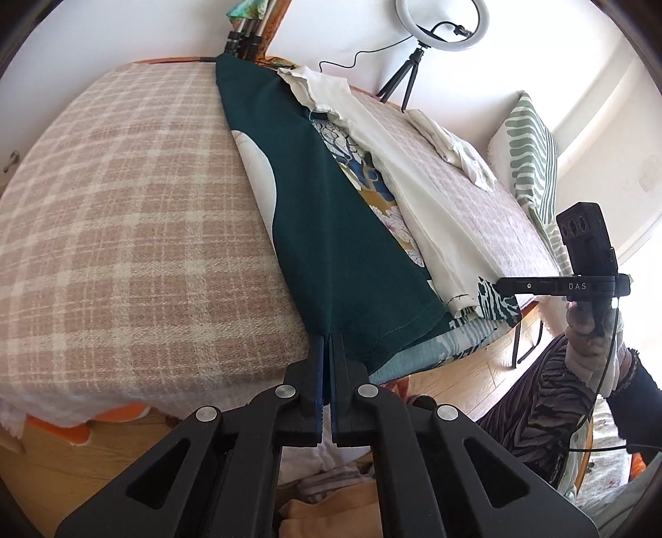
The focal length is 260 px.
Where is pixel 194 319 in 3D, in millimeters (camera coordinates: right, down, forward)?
(-71, 24, 123)

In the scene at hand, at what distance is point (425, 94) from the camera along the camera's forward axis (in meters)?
0.621

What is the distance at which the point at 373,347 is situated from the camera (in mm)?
142

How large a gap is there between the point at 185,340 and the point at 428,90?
34.88 inches

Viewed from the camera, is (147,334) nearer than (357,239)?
Yes

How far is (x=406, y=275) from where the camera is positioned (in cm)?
18.4

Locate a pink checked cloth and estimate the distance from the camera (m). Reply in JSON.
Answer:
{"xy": [124, 198], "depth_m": 0.137}

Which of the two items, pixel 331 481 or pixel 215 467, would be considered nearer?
pixel 215 467

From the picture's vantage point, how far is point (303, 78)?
0.302 m

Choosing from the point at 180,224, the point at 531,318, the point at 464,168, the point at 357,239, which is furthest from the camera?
the point at 531,318

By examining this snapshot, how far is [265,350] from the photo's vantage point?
0.427ft

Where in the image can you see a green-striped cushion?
[532,145]

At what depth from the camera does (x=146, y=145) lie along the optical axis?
168 millimetres

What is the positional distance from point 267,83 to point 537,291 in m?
0.446

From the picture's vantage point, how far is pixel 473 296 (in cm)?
21.1

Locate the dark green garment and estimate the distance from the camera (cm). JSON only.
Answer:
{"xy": [331, 231], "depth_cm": 17.7}

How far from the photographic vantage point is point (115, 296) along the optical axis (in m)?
0.107

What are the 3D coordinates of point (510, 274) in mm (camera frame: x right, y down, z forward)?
(282, 0, 315)

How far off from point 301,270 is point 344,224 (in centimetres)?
5.9

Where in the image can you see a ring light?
(442,25)

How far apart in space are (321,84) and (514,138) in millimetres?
829
